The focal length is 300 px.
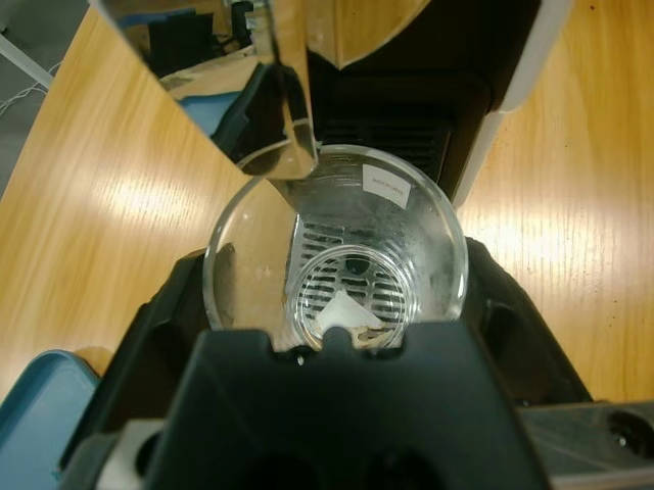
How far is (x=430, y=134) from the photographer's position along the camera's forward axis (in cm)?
9.0

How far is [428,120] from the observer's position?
0.277ft

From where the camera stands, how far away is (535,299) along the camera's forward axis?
168 millimetres

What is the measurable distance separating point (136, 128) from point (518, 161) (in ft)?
1.01

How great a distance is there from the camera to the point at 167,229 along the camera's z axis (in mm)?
234

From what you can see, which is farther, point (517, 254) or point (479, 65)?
point (517, 254)

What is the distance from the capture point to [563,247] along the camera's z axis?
0.562 ft

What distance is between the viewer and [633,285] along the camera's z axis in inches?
6.27

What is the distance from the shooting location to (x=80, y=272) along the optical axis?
0.24 m

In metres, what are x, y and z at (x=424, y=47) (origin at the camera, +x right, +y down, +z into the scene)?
(0.019, -0.046, 0.064)

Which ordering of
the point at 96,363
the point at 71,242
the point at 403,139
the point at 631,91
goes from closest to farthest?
the point at 403,139 → the point at 631,91 → the point at 96,363 → the point at 71,242

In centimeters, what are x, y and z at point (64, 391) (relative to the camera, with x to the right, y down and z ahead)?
(-19.6, 9.3, 21.7)

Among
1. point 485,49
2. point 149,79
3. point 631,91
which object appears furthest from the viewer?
point 149,79

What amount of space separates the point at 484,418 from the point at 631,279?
18.1cm

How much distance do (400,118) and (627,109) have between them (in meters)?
0.20

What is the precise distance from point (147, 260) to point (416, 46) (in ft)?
0.77

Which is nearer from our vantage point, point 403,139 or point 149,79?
point 403,139

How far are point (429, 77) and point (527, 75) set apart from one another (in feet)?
0.07

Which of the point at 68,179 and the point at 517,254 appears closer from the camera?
the point at 517,254

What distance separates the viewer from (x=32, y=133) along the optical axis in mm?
301

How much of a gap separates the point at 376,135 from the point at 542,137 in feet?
0.51

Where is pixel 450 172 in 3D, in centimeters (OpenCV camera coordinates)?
(4.2, -3.3, 10.9)

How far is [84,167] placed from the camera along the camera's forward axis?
0.888 ft
